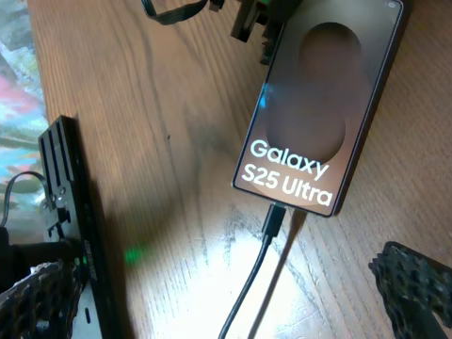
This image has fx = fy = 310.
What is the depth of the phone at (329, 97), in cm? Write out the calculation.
Real size ≈ 7.8 cm
Edge pixels: (268, 75), (373, 113)
Size in the image = sqrt((373 - 268)^2 + (113 - 75)^2) = 112 px
Distance from the camera = focal length * real size / size in the image = 310 * 7.8 / 112 = 21.6 cm
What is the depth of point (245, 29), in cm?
20.6
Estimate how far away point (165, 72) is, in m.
0.343
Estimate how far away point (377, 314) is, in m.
0.086
